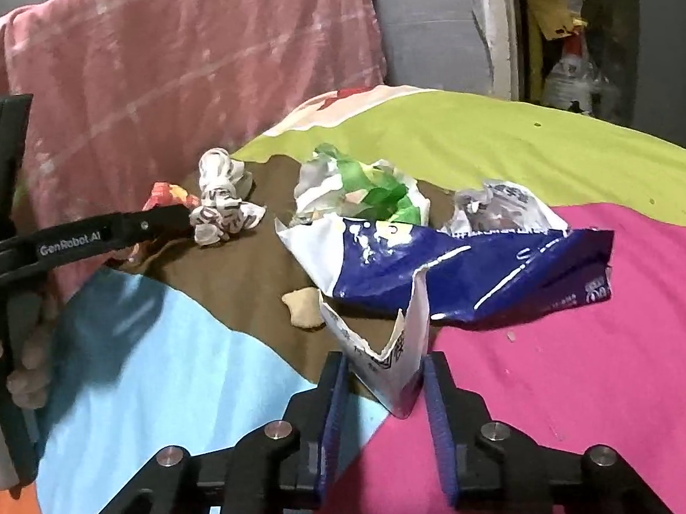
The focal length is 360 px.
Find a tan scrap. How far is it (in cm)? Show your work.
Pixel: (302, 309)
Edges: (298, 289), (310, 331)
Span in pixels = √((310 - 298)² + (331 - 289)²) = 44 px
Actual span ≈ 2.0 cm
Distance = focal length · actual span / span in pixels = 360 · 2.0 / 44 = 16.4 cm
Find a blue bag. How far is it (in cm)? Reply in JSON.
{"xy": [472, 271], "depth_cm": 14.0}
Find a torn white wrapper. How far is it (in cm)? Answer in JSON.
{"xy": [396, 353], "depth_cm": 11.1}
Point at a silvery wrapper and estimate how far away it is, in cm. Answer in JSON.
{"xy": [502, 207], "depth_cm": 16.1}
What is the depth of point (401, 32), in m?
0.62
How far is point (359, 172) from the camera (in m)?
0.20
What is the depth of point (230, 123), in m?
0.37
